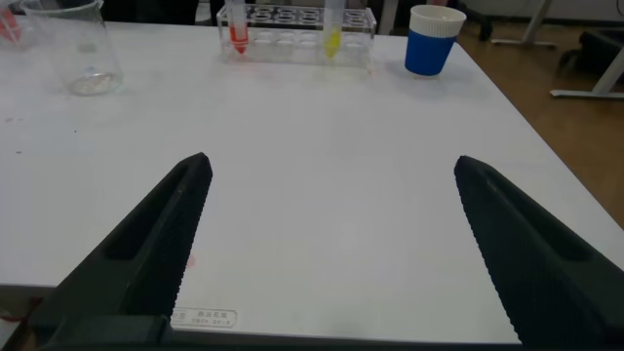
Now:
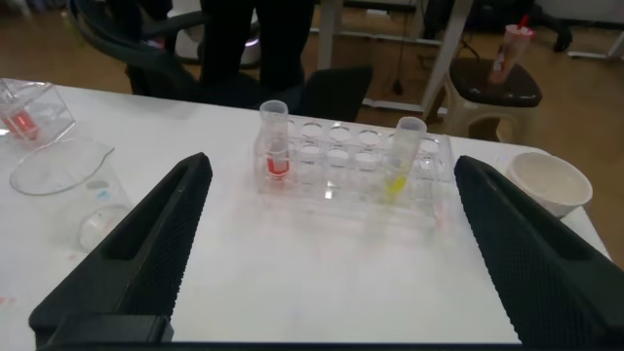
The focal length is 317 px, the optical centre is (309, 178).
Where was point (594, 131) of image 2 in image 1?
[518, 97]
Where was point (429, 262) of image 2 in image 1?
[362, 87]
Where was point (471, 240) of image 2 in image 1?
[394, 77]
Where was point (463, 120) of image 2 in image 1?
hidden
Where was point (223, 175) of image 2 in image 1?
[194, 56]
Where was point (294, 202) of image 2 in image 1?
[255, 65]
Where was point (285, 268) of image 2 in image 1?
[250, 94]
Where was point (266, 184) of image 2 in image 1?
[232, 55]
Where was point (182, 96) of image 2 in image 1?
[152, 20]
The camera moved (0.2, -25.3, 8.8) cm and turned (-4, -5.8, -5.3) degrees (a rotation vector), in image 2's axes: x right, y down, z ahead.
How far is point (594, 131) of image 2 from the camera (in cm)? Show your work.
Same point in image 1: (518, 97)
Lens distortion: small
Corrected for the turn = (518, 97) rotated by (4, 5.8, 5.3) degrees = (581, 89)
Shift in y = 89 - 131 = -42 px
Pixels from centre = 89 - 178 = -89 px
Depth = (focal length * move down - pixels from centre * move ahead) / shift = (317 * (-25.3) - (-89) * 8.8) / (-42) = (-8020.1 - (-783.2)) / (-42) = -7236.9 / (-42) = 172.3 cm
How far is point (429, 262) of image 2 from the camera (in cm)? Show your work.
Same point in image 1: (362, 87)
Lens distortion: small
Corrected for the turn = (362, 87) rotated by (4, 5.8, 5.3) degrees = (407, 67)
Shift in y = 67 - 262 = -195 px
Pixels from centre = 67 - 178 = -111 px
Depth = (focal length * move down - pixels from centre * move ahead) / shift = (317 * (-25.3) - (-111) * 8.8) / (-195) = (-8020.1 - (-976.8)) / (-195) = -7043.3 / (-195) = 36.1 cm
